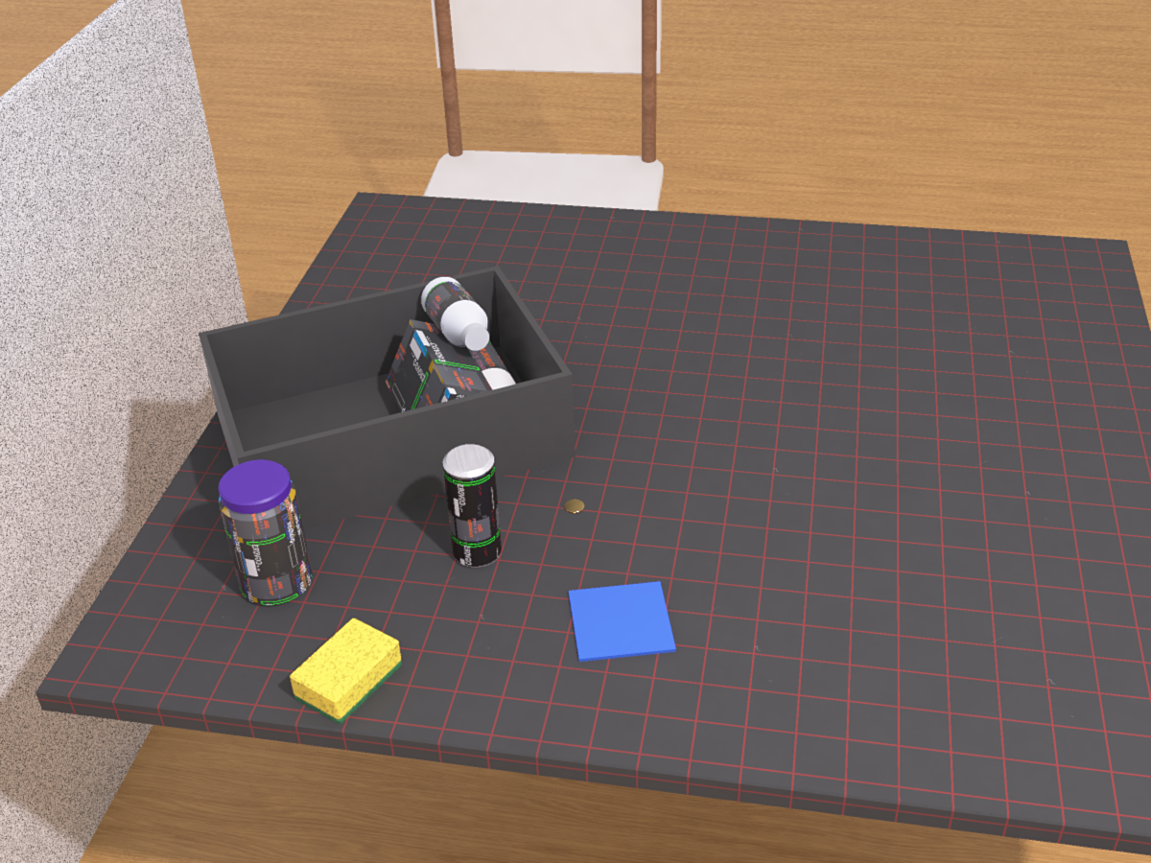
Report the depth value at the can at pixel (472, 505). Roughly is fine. 5 feet
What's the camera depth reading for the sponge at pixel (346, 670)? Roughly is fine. 4 feet
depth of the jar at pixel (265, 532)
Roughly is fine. 4 feet
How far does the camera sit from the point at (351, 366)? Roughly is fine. 6 feet
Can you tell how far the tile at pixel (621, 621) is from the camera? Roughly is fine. 5 feet
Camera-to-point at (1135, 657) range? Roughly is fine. 4 feet
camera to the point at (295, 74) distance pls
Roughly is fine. 14 feet
